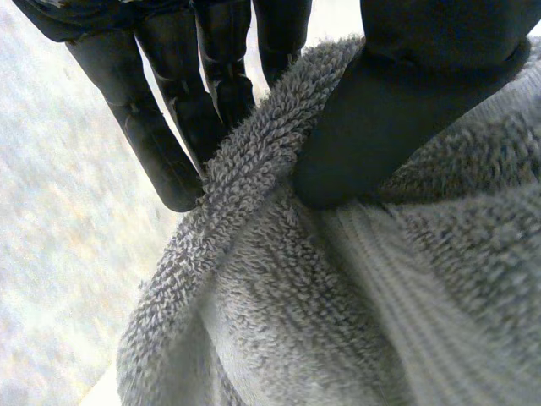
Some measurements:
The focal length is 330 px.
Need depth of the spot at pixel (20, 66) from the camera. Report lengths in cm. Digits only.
43.0
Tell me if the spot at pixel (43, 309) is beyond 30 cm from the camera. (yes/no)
Yes.
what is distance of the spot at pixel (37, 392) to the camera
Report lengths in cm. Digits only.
47.3
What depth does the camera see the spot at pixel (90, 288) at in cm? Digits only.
48.6
